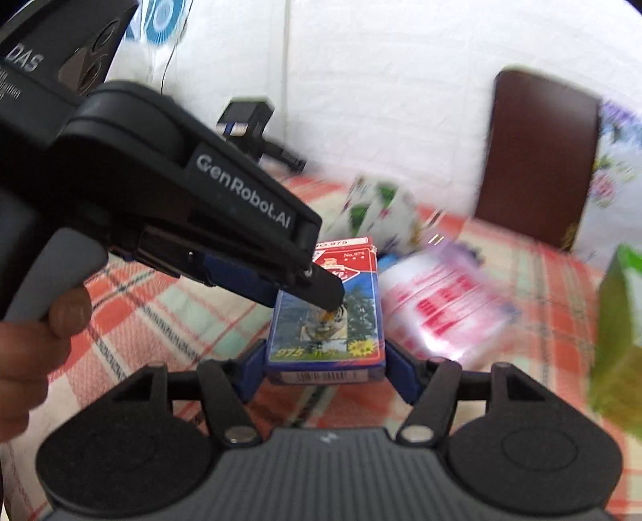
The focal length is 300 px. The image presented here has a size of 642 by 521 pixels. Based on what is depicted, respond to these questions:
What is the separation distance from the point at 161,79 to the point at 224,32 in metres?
0.275

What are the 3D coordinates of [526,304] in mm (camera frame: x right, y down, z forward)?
(183, 25, 233)

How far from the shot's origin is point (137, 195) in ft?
0.211

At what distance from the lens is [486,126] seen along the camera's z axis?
1.151ft

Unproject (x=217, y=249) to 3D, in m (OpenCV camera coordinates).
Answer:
(-0.036, -0.009, 0.091)

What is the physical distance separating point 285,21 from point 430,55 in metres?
0.276

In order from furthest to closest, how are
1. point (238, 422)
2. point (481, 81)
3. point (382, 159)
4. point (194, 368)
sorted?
point (382, 159) → point (481, 81) → point (194, 368) → point (238, 422)

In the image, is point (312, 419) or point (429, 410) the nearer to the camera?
point (429, 410)

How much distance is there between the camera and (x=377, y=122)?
43.2 centimetres

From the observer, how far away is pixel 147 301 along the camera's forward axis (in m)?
0.215

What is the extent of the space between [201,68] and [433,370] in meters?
0.758

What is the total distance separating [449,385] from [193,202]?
0.084m

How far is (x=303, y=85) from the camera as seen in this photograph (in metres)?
0.455

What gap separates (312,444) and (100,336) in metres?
0.212

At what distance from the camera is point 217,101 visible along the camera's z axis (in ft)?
1.819

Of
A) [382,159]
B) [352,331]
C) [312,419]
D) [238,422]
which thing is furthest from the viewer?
[382,159]

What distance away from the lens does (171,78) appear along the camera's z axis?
1.906ft

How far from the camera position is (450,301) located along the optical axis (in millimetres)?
184

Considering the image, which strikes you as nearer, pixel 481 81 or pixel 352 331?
pixel 352 331

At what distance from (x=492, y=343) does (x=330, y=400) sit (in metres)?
0.106

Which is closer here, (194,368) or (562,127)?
(194,368)

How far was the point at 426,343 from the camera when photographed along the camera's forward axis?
0.561 feet

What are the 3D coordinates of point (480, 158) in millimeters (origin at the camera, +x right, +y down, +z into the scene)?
(225, -176, 379)
